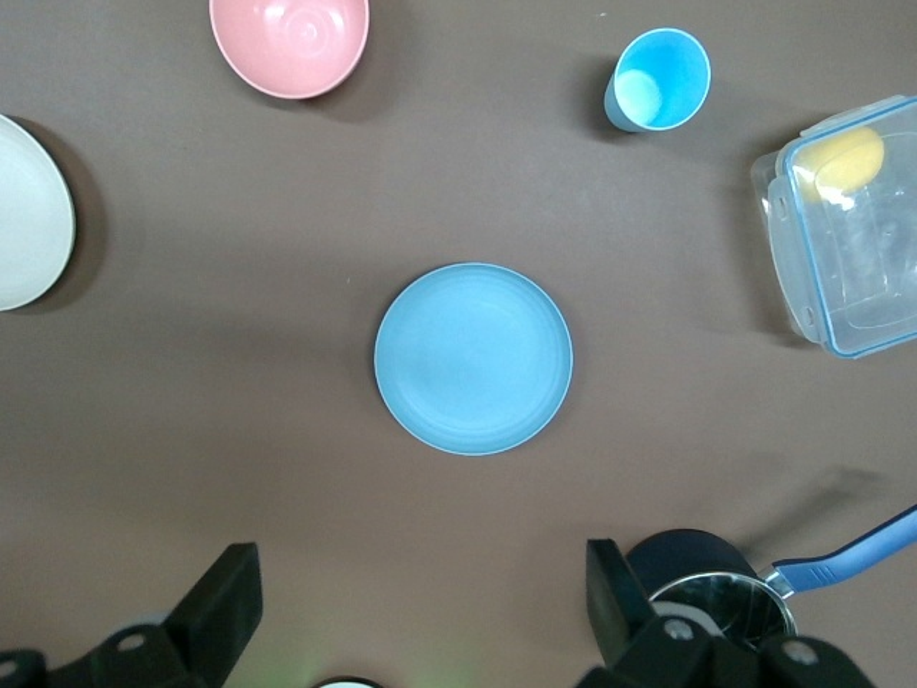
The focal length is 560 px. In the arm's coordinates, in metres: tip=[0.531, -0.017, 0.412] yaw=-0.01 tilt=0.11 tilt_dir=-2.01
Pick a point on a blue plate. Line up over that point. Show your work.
Blue plate: pixel (473, 343)
Going straight down, the gripper lands at: (465, 317)
Error right in the image ≈ 0.007 m
Error up in the image ≈ -0.028 m
Image right, in the arm's axes = (cos(yaw), sin(yaw)) = (cos(-0.01), sin(-0.01)) = (1.000, -0.010)
Image up, in the arm's axes = (-sin(yaw), cos(yaw)) = (0.010, 1.000)
Move = error right × image right + error up × image up = 0.007 × (1.000, -0.010) + (-0.028) × (0.010, 1.000) = (0.007, -0.028) m
Target = tip + move = (0.531, -0.017) + (0.007, -0.028) = (0.538, -0.045) m
Length of the move = √(0.007² + (-0.028)²) = 0.029 m
Lined up already (within 0.02 m)? 0.029 ≥ 0.02, so no
